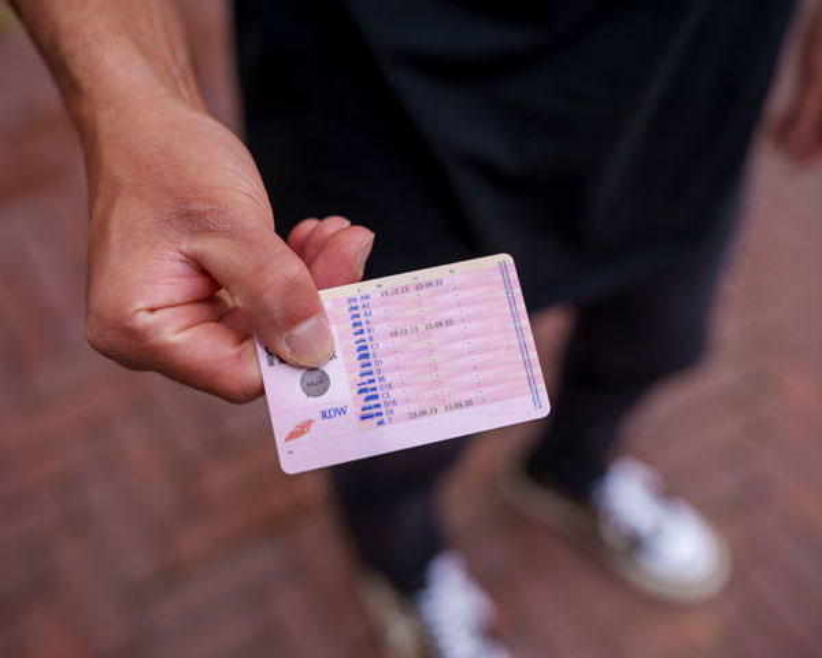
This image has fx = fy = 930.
1. Is the shoe sole at (x=593, y=542) more distant from the camera than 2000mm? (Y/N)
N
2. how far is it the shoe sole at (x=593, y=542) to the white sneaker at (x=633, y=529)
Use a full sentence.
As the crow flies, the shoe sole at (x=593, y=542) to the white sneaker at (x=633, y=529) is 42mm.
3. Taking the white sneaker at (x=633, y=529) as the reference, how far behind it is point (x=37, y=278) in depth? Use a full sentence.
Depth-wise, point (x=37, y=278) exceeds the white sneaker at (x=633, y=529) by 148mm.
4. Tell me if point (x=473, y=67) is nearer to the camera than 300mm. (Y/N)
N
